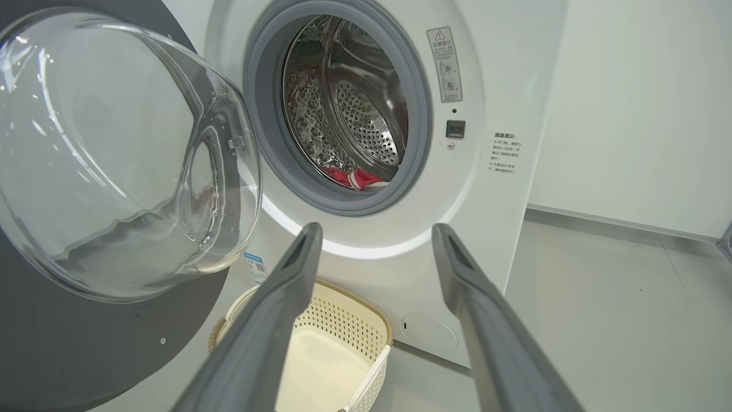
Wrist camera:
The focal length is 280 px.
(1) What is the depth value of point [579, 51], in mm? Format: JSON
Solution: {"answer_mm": 687}
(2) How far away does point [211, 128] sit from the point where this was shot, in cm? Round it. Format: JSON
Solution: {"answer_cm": 33}
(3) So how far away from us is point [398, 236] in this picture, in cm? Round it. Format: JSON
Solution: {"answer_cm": 47}
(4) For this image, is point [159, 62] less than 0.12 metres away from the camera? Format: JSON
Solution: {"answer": false}
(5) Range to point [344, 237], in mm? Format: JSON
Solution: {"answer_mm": 531}
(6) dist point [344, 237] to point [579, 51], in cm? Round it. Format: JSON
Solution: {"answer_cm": 76}
